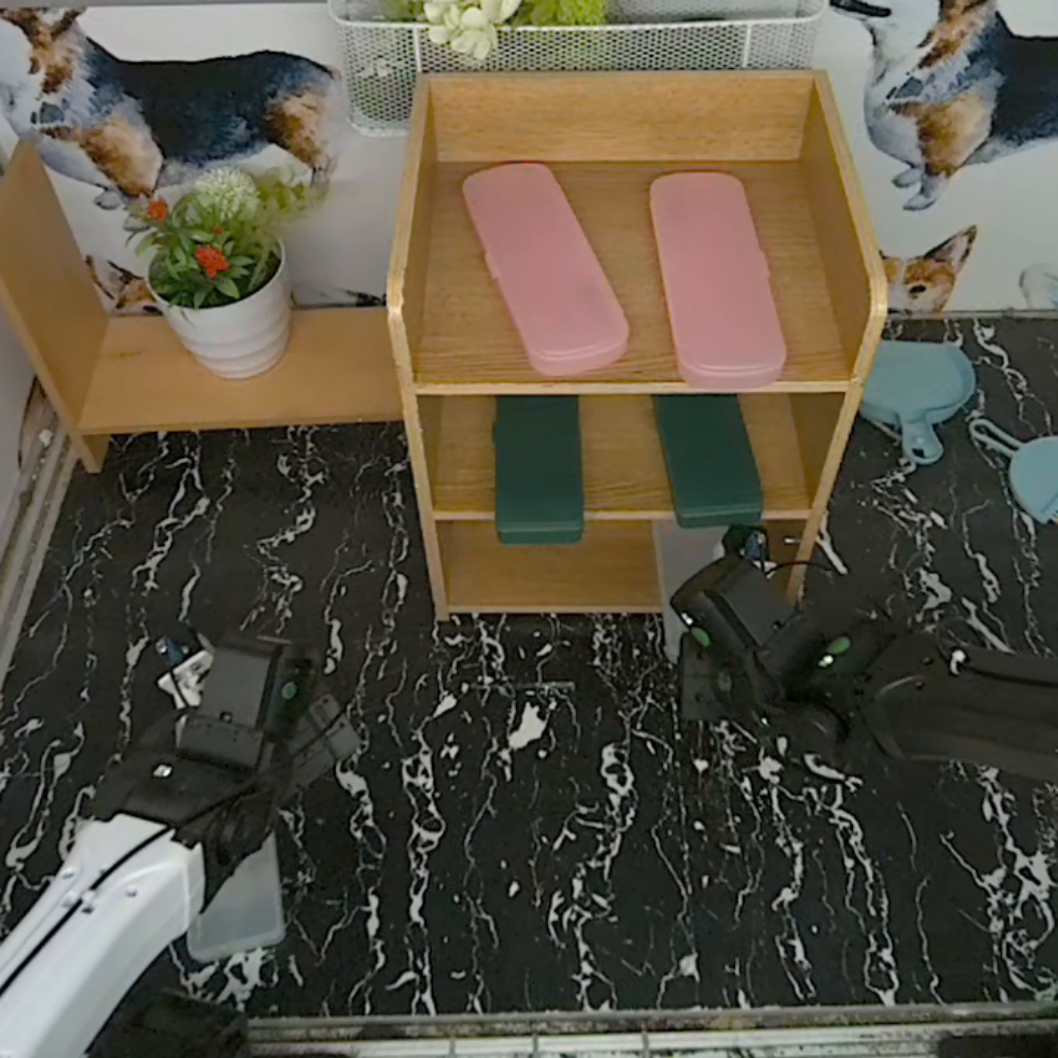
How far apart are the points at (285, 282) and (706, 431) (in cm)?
43.2
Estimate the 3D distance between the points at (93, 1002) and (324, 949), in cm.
35.0
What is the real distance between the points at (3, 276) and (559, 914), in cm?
68.0
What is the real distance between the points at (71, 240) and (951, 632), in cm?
91.3
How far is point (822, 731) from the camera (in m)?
0.661
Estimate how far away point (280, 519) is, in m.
1.084
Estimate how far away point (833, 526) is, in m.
1.072
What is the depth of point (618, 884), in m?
0.856
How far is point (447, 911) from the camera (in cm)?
84.7
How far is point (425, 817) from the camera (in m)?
0.891
